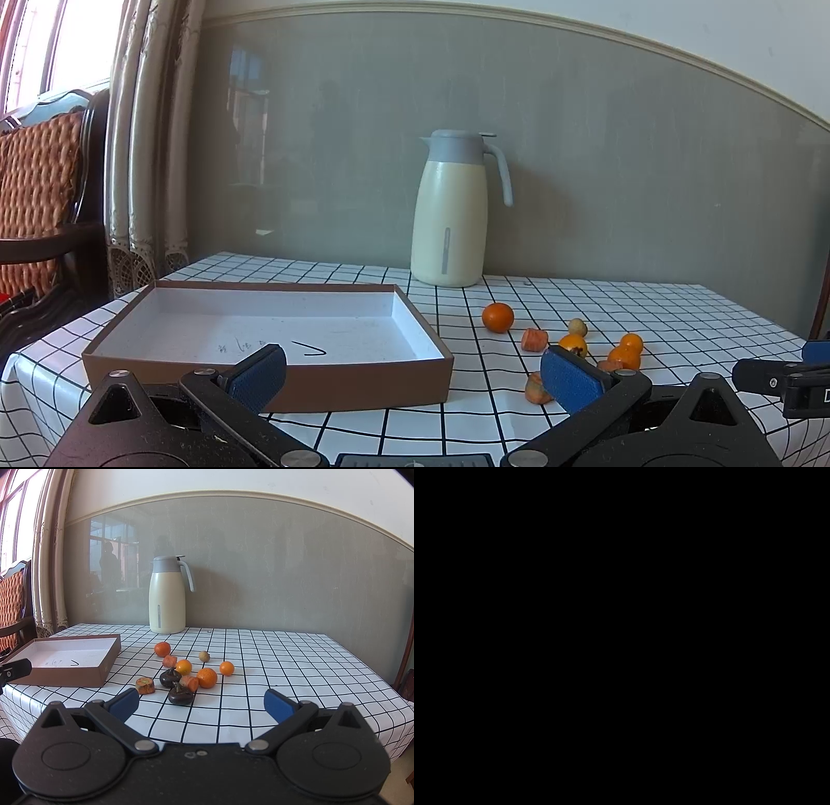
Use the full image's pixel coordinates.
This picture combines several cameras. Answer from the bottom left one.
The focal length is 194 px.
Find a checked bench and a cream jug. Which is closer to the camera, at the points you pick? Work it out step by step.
Checked bench: at (284, 665), depth ≈ 45.6 cm
Cream jug: at (167, 596), depth ≈ 63.6 cm
Compare the depths: 45.6 < 63.6
Answer: checked bench
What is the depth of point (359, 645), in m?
0.706
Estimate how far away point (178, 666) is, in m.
0.402
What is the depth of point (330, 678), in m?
0.382
